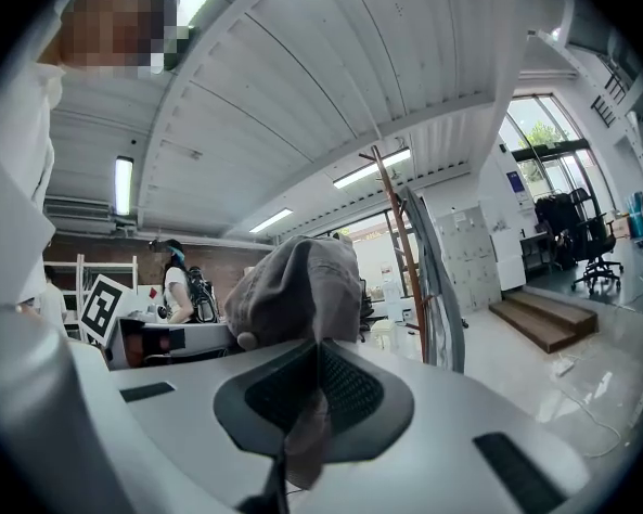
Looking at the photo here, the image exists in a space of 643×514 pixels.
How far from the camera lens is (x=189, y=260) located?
324.1 centimetres

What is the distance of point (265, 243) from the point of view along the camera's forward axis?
4.887 metres

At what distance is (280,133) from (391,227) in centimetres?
316.5

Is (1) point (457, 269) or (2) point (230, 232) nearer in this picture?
(1) point (457, 269)

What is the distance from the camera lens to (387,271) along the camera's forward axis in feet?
10.823

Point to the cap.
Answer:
(298, 286)

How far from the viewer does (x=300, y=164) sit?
2318 mm

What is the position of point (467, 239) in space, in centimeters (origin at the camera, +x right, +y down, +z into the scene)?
(262.6, -33.2, 233.5)

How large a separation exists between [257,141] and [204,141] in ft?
2.134

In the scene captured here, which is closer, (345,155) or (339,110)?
(339,110)

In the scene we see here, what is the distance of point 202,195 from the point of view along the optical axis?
93.62 inches

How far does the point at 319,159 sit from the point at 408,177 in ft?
6.950

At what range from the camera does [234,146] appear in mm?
1699

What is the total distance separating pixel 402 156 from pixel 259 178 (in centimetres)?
217.8

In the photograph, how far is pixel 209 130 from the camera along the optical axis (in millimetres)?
1358

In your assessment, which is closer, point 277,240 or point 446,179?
point 446,179

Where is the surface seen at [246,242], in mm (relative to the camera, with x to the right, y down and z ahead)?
(-2090, -413, 4329)

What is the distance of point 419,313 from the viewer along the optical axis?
622 mm
